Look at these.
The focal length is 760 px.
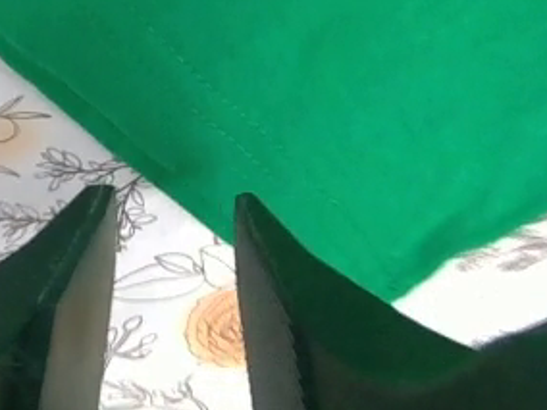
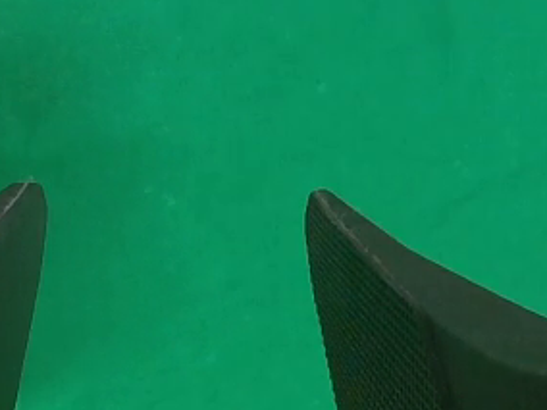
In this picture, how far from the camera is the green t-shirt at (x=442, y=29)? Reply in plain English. Somewhere near 0.239 meters.
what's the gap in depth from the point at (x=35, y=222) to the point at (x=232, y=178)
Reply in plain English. Just about 0.074 meters.
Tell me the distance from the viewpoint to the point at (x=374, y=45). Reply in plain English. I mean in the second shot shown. I'd say 0.230 meters.
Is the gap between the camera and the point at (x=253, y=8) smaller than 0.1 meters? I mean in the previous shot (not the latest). no
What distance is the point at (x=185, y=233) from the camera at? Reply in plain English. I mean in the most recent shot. About 0.219 meters from the camera.
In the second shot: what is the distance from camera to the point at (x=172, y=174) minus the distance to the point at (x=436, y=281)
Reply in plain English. 0.111 meters more distance.
